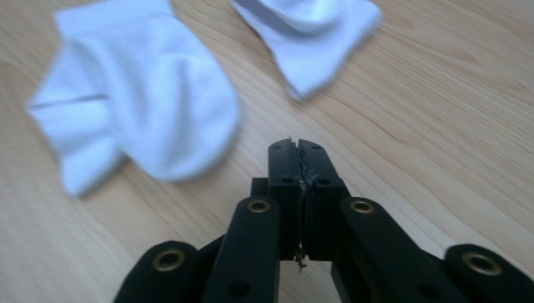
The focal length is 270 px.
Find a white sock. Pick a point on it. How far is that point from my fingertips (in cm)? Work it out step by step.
Where the fingertips would meet: at (288, 167), depth ~ 11.2 cm
White sock: at (136, 99), depth ~ 15.0 cm
Forward = object depth - fingertip depth = 15.0 - 11.2 = 3.8 cm
Right of the fingertips ~ -8.0 cm
Down from the fingertips ~ -3.5 cm
Straight-line distance = sqrt(forward**2 + right**2 + down**2) = sqrt(3.8**2 + (-8.0)**2 + (-3.5)**2) = 9.5 cm
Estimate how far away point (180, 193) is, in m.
0.13
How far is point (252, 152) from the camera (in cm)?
14.6
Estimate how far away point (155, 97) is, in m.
0.15
